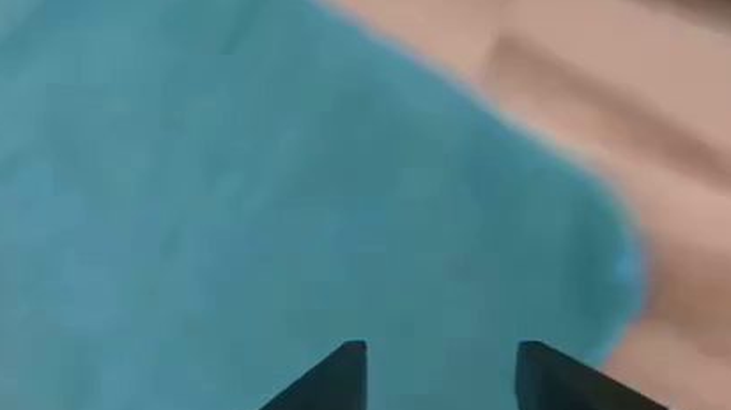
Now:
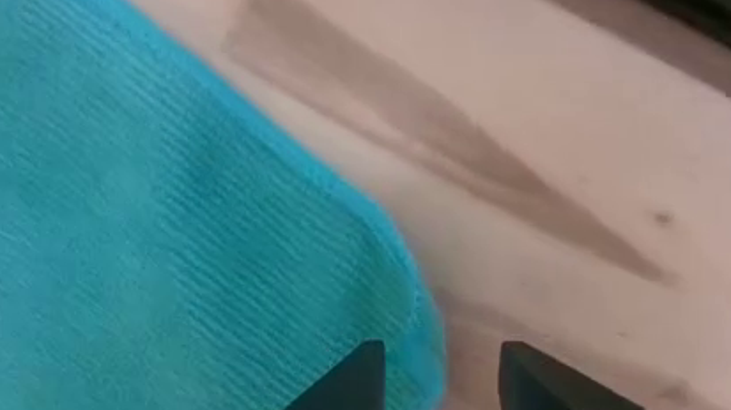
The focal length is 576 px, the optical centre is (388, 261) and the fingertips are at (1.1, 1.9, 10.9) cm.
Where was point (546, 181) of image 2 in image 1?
[714, 149]
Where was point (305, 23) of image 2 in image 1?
[540, 63]
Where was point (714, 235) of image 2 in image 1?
out of view
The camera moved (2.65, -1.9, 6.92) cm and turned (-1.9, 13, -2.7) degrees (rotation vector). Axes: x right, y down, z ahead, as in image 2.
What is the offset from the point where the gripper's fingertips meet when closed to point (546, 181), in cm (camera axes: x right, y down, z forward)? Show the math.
Match in image 1: (714, 149)
Lens distortion: small
Without the rotation = (714, 149) rotated by (1.9, -13, 2.7) degrees = (565, 152)
Disparity in y = 152 − 181 = -29 px
Pixels from centre = 152 − 261 = -109 px
Depth = (focal length × move down − pixels from centre × move ahead) / disparity = (576 × (-1.9) − (-109) × 6.92) / (-29) = (-1094.4 − (-754.28)) / (-29) = -340.12 / (-29) = 11.7 cm
Right of the camera = (x − centre x) × depth / focal length = (546 − 388) × 11.7 / 576 = 3.2 cm
Down from the camera = (y − centre y) × depth / focal length = (181 − 261) × 11.7 / 576 = -1.6 cm
From the fingertips = (right, down, depth) − fingertips = (3.2, -1.6, 11.7) − (1.1, 1.9, 10.9) = (2.1, -3.5, 0.8) cm
Between the fingers? no
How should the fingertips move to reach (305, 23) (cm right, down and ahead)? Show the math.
Match in image 1: (540, 63)
Lens distortion: small
Without the rotation = (540, 63) rotated by (1.9, -13, 2.7) degrees = (416, 53)
Disparity in x = 416 − 305 = 111 px
Pixels from centre = 416 − 388 = 28 px
Depth = (focal length × move right − pixels from centre × move ahead) / disparity = (576 × 2.65 − 28 × 6.92) / 111 = (1526.4 − 193.76) / 111 = 1332.64 / 111 = 12.0 cm
Right of the camera = (x − centre x) × depth / focal length = (305 − 388) × 12.0 / 576 = -1.7 cm
Down from the camera = (y − centre y) × depth / focal length = (23 − 261) × 12.0 / 576 = -5.0 cm
From the fingertips = (right, down, depth) − fingertips = (-1.7, -5.0, 12.0) − (1.1, 1.9, 10.9) = (-2.8, -6.9, 1.1) cm
Between the fingers? no
